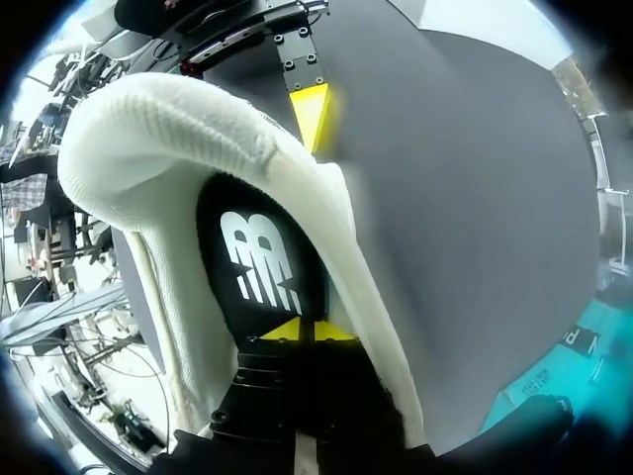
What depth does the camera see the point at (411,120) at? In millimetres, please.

~111 mm

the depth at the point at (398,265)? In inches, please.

~4.8 in

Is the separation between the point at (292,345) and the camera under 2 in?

no

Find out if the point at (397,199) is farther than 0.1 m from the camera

yes

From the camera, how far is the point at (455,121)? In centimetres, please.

~10.5 cm

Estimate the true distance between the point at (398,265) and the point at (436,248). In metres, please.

~0.029 m

